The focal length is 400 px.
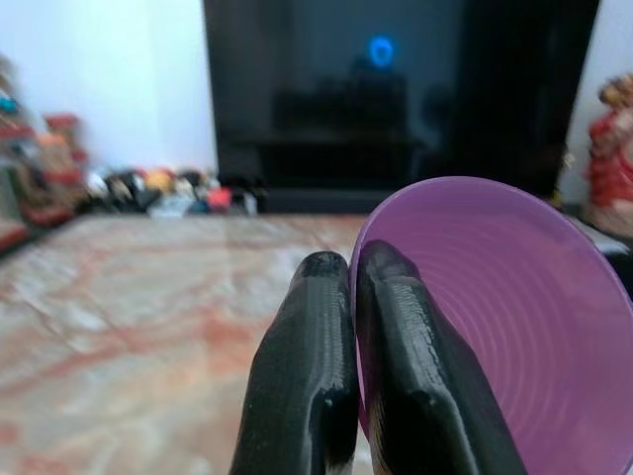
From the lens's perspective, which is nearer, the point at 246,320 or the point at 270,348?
the point at 270,348

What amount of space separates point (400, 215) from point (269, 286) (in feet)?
1.40

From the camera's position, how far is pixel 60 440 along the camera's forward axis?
1.024 ft

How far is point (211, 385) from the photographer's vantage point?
0.37 metres

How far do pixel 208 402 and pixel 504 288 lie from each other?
0.29 metres

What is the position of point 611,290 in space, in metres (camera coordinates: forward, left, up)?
(0.119, -0.087, -0.016)

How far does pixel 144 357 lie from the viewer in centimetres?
40.4

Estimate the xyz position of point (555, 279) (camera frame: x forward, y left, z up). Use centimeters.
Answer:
(13.0, -7.6, -1.4)

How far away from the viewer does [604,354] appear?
0.11m

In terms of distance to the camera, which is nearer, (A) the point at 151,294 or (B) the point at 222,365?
(B) the point at 222,365

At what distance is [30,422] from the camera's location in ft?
1.08

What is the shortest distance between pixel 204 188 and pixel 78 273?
33.21 inches

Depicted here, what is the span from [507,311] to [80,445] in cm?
33.3

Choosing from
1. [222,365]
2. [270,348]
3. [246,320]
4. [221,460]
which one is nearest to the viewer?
[270,348]

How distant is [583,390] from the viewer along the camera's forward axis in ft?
0.37

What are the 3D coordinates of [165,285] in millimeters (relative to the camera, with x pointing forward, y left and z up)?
(544, 212, -68)

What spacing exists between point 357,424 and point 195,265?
57.1cm

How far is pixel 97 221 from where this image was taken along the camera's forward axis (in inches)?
33.75

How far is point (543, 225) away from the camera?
0.13 meters

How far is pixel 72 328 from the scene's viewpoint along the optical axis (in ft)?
1.49

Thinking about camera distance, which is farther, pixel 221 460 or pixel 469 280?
pixel 221 460

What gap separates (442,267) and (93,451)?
31.0 cm

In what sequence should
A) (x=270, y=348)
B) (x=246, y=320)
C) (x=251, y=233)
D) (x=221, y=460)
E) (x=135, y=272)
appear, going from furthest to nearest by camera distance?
1. (x=251, y=233)
2. (x=135, y=272)
3. (x=246, y=320)
4. (x=221, y=460)
5. (x=270, y=348)
